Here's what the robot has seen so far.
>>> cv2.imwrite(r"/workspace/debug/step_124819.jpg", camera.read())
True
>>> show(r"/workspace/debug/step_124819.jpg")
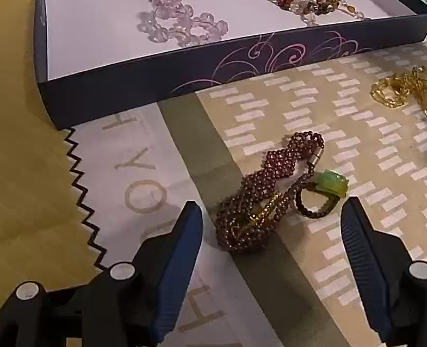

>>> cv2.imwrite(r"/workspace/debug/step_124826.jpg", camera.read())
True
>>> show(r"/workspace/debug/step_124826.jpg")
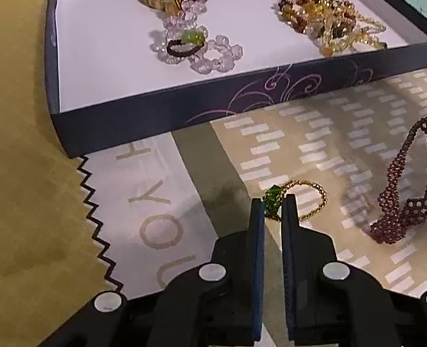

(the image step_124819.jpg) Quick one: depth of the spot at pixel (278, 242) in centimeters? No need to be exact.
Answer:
14
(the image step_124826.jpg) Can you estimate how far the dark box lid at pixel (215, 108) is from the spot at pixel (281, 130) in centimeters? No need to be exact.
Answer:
4
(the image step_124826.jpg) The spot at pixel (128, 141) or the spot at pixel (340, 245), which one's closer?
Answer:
spot at pixel (340, 245)
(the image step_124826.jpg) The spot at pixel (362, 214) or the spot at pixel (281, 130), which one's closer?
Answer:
spot at pixel (362, 214)
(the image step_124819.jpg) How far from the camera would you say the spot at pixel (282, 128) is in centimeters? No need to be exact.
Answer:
17
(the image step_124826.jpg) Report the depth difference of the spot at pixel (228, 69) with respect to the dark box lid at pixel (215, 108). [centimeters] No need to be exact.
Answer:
3
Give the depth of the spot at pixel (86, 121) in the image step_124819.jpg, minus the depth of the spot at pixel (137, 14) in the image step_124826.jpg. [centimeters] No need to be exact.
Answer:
-7
